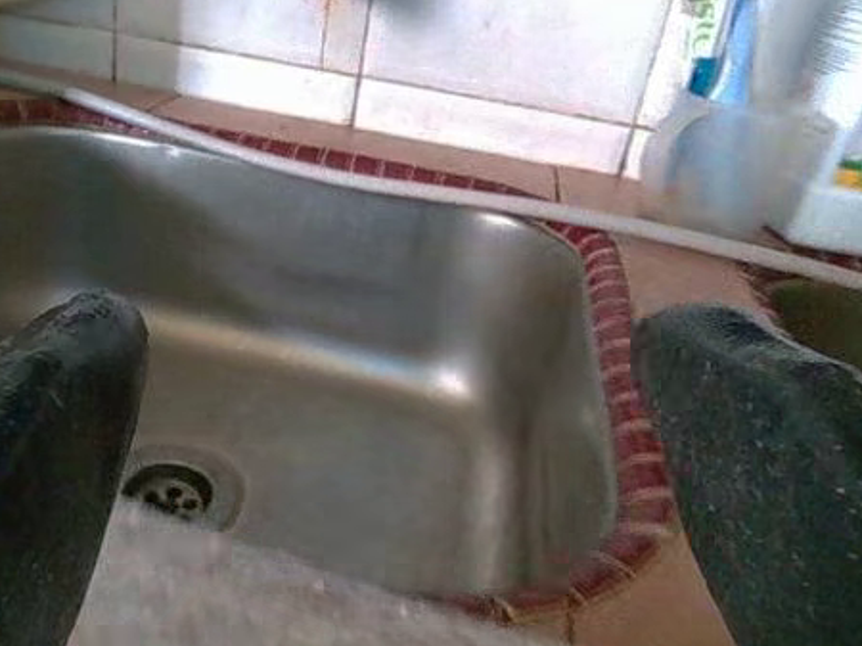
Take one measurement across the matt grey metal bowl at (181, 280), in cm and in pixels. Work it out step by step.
True size ≈ 19.8 cm
Endpoints: (144, 461), (208, 155)
Apparent size = sqrt((208 - 144)^2 + (461 - 155)^2) = 313 px
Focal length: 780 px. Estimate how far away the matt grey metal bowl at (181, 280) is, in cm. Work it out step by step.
Distance from the camera = focal length * true size / apparent size = 780 * 19.8 / 313 = 49.3 cm
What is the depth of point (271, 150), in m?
0.507
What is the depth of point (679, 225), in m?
0.440
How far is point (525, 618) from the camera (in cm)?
19.1
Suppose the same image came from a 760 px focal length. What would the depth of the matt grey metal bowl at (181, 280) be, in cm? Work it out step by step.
Distance from the camera = focal length * true size / apparent size = 760 * 19.8 / 313 = 48.1 cm
